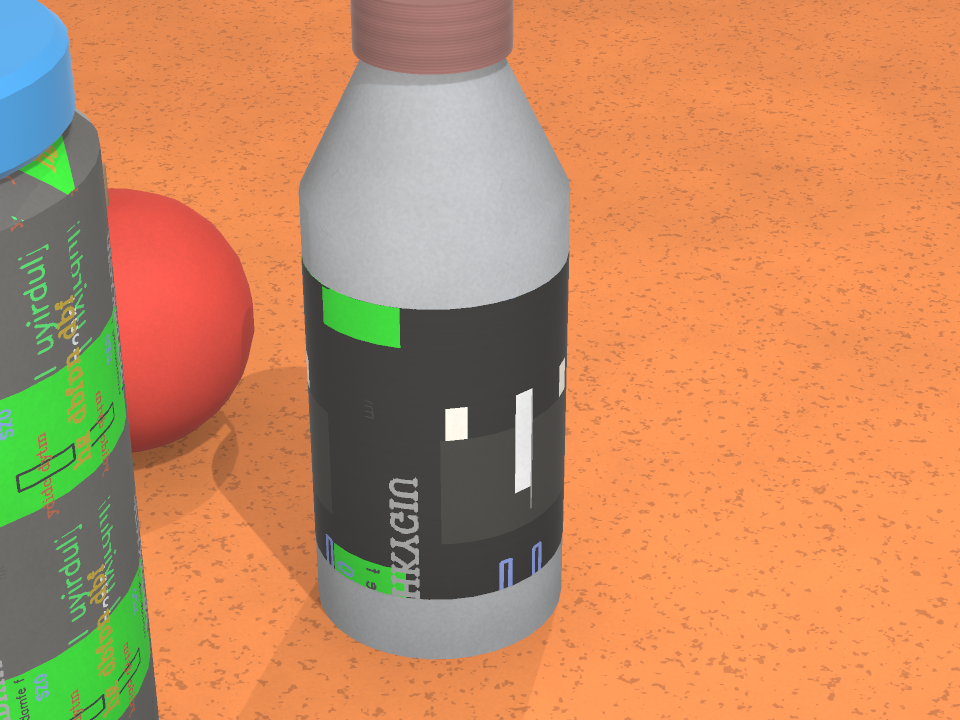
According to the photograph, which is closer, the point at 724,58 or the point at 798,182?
the point at 798,182

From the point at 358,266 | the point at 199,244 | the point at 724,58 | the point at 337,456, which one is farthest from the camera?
the point at 724,58

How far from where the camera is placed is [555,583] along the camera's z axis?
1.356 feet

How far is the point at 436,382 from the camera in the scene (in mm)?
370

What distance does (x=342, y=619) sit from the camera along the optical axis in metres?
0.408

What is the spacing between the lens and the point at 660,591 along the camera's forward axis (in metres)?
0.422

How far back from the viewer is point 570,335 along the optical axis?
524mm

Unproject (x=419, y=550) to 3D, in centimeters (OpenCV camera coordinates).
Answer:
(-1.2, 3.8, 38.9)

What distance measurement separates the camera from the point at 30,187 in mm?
294

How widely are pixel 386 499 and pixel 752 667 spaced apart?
8.3cm

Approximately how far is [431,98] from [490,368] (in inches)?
2.07

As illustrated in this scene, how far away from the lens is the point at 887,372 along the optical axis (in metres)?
0.506

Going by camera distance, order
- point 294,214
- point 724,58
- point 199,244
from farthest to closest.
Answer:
point 724,58 > point 294,214 > point 199,244

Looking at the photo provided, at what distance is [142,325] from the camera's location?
437mm

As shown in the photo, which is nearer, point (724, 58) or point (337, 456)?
point (337, 456)

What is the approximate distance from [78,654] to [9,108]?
0.096m

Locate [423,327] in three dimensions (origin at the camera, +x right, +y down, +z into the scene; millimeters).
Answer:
(-10, -6, 364)

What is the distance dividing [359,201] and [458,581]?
0.082 m

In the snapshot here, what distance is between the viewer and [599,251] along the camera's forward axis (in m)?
0.569

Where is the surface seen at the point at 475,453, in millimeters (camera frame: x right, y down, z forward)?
(-1, 18, 379)

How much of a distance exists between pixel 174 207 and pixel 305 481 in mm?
71

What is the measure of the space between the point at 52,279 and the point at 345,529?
11.3 cm
